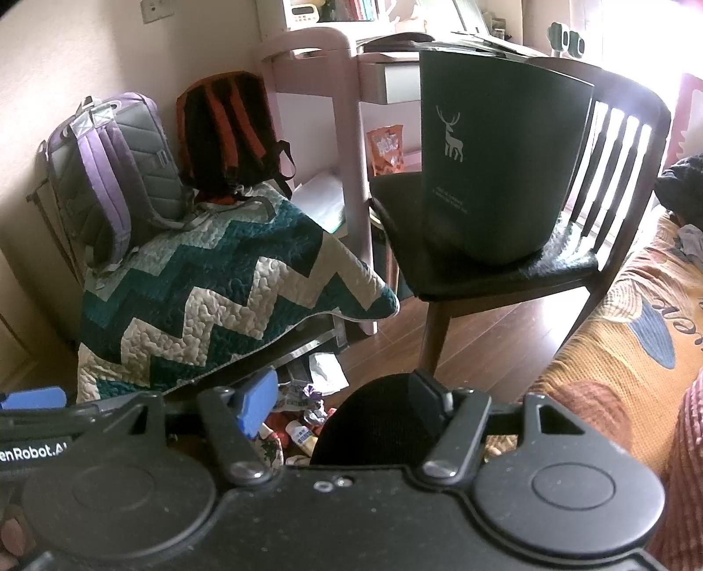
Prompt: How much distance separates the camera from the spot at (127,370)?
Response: 53.4 cm

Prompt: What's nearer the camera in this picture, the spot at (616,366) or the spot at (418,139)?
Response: the spot at (616,366)

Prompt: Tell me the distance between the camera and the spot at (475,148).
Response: 35.7 cm

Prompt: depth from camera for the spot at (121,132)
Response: 52.4 cm

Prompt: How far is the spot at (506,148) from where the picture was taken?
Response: 32.7 cm

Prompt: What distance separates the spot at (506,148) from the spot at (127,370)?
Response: 73.7 cm

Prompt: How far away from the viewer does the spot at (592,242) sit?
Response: 51.7 cm

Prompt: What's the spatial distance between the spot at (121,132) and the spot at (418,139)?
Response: 104.7 cm

